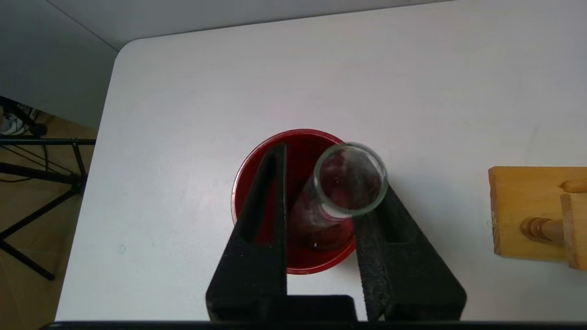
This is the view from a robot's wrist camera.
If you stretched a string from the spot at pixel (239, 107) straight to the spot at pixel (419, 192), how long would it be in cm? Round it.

19

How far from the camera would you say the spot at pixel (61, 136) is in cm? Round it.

145

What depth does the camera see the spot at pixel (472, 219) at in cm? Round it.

22

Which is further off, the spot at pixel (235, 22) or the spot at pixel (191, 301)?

spot at pixel (235, 22)

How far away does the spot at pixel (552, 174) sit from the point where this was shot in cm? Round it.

20

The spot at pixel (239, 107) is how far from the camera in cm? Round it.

30

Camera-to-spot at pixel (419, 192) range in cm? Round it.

24

